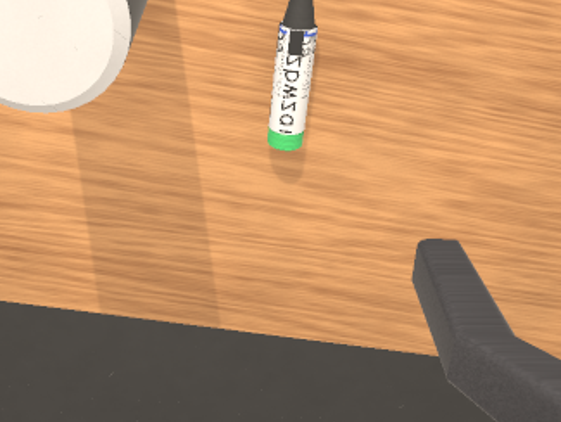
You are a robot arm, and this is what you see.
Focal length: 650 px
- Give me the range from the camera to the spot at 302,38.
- 29cm
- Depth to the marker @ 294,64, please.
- 30cm
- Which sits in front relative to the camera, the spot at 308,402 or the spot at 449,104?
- the spot at 449,104
